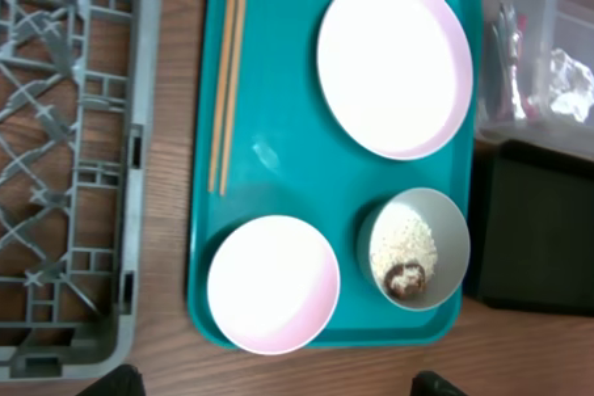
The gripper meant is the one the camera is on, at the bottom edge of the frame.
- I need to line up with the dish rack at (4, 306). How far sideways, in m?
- 0.213 m left
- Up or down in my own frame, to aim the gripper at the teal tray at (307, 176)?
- down
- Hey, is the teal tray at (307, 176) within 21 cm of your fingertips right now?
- nope
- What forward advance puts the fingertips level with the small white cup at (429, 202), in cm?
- approx. 33.8 cm
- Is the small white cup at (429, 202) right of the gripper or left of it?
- right
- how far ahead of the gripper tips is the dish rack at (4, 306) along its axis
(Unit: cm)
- approx. 20.1 cm
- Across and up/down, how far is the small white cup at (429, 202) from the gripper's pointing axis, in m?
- 0.155 m right; 0.089 m down
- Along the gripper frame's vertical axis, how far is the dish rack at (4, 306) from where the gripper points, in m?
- 0.122 m down
